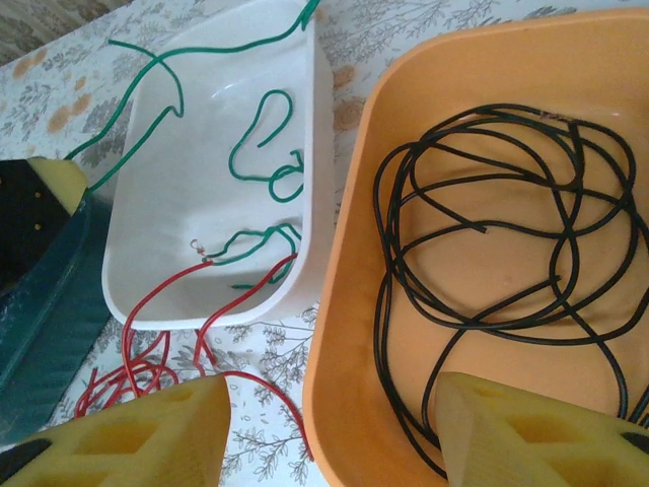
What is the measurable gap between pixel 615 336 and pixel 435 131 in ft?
0.49

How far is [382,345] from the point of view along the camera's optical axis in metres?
0.24

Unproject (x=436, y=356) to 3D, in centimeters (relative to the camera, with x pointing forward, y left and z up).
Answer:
(22.8, -6.3, -6.6)

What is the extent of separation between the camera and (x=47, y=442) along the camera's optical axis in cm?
6.4

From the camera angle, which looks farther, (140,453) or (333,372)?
(333,372)

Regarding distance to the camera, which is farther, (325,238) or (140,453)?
(325,238)

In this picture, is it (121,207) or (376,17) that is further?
(376,17)

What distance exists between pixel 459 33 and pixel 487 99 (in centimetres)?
5.2

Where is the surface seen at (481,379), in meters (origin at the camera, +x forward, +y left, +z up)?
(0.085, -0.033, -0.029)

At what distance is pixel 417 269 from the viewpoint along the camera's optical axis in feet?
0.81

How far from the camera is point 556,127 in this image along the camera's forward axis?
232 millimetres

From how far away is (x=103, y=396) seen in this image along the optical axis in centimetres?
32.7

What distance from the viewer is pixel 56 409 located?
13.53 inches

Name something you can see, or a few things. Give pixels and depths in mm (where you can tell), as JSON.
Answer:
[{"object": "orange tray", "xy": [341, 304], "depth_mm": 207}, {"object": "black cable", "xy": [471, 225]}, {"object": "red cable", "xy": [128, 352]}]

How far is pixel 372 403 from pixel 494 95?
0.20 meters

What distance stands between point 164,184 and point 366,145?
193mm

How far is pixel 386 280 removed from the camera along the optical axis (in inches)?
9.52

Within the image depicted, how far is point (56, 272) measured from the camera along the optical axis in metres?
0.40
